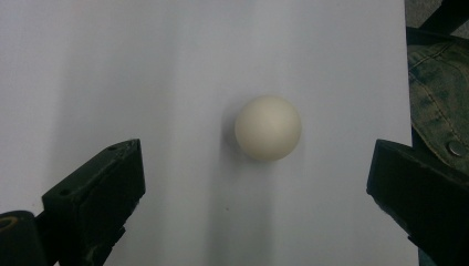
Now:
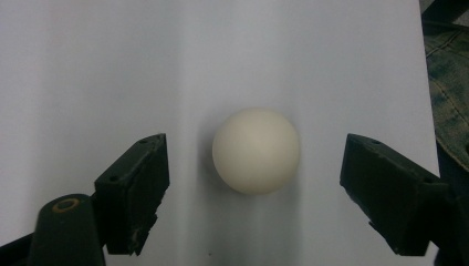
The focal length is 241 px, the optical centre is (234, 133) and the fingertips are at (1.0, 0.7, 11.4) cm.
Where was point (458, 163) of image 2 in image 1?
[437, 157]
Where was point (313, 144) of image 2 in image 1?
[315, 129]
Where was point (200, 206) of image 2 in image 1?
[221, 172]
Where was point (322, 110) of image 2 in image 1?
[324, 102]
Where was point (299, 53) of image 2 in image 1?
[306, 54]
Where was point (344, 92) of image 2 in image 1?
[342, 89]
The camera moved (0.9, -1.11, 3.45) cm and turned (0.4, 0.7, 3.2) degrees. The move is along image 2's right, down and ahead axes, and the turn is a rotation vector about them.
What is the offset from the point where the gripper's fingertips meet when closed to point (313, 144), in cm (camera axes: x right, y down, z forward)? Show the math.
Match in image 1: (315, 129)
Lens distortion: small
With the camera's turn undone = (315, 129) rotated by (-0.4, -0.7, -3.2) degrees = (311, 126)
Shift in y = 126 − 144 = -18 px
Pixels from centre = 126 − 133 = -7 px
Depth = (focal length × move down − pixels from centre × move ahead) / shift = (241 × (-1.11) − (-7) × 3.45) / (-18) = (-267.51 − (-24.15)) / (-18) = -243.36 / (-18) = 13.5 cm
Right of the camera = (x − centre x) × depth / focal length = (313 − 234) × 13.5 / 241 = 4.4 cm
Down from the camera = (y − centre y) × depth / focal length = (144 − 133) × 13.5 / 241 = 0.6 cm
From the fingertips = (right, down, depth) − fingertips = (4.4, 0.6, 13.5) − (1.0, 0.7, 11.4) = (3.4, -0.1, 2.1) cm
Between the fingers? no
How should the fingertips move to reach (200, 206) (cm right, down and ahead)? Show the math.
Match in image 1: (221, 172)
Lens distortion: small
With the camera's turn undone = (221, 172) rotated by (-0.4, -0.7, -3.2) degrees = (220, 175)
Shift in y = 175 − 206 = -31 px
Pixels from centre = 175 − 133 = 42 px
Depth = (focal length × move down − pixels from centre × move ahead) / shift = (241 × (-1.11) − 42 × 3.45) / (-31) = (-267.51 − 144.9) / (-31) = -412.41 / (-31) = 13.3 cm
Right of the camera = (x − centre x) × depth / focal length = (200 − 234) × 13.3 / 241 = -1.9 cm
Down from the camera = (y − centre y) × depth / focal length = (206 − 133) × 13.3 / 241 = 4.0 cm
From the fingertips = (right, down, depth) − fingertips = (-1.9, 4.0, 13.3) − (1.0, 0.7, 11.4) = (-2.9, 3.3, 1.9) cm
Between the fingers? no
